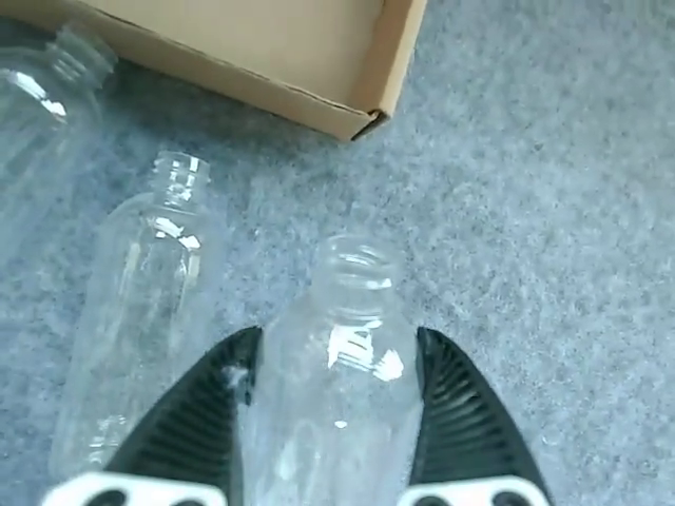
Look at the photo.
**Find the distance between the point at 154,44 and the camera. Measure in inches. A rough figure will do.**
I'd say 6 inches.

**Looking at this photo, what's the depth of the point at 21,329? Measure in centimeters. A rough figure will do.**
I'd say 17 centimeters.

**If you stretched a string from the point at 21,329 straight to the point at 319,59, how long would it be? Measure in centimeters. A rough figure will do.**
It's about 16 centimeters.

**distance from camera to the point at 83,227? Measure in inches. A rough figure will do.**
Maybe 7 inches.

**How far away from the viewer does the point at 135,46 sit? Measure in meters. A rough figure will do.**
It's about 0.17 meters away.

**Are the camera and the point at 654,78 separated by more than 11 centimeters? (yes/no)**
Yes.

